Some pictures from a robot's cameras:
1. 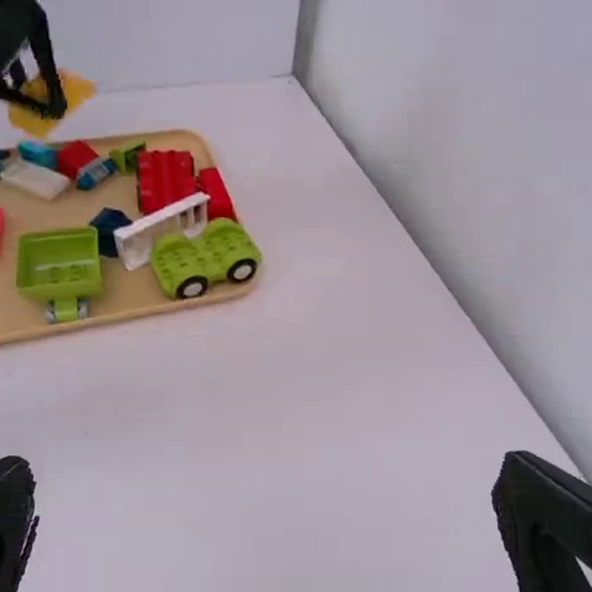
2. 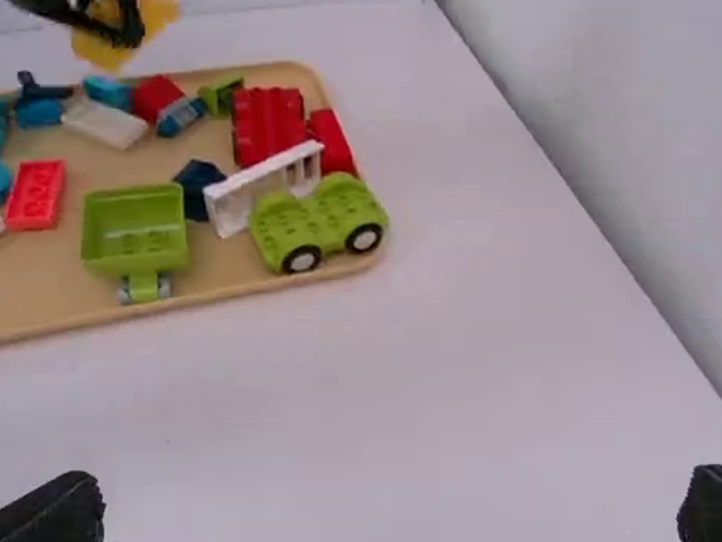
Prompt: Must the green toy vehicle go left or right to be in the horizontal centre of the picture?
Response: Right.

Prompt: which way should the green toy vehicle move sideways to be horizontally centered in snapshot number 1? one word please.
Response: Right.

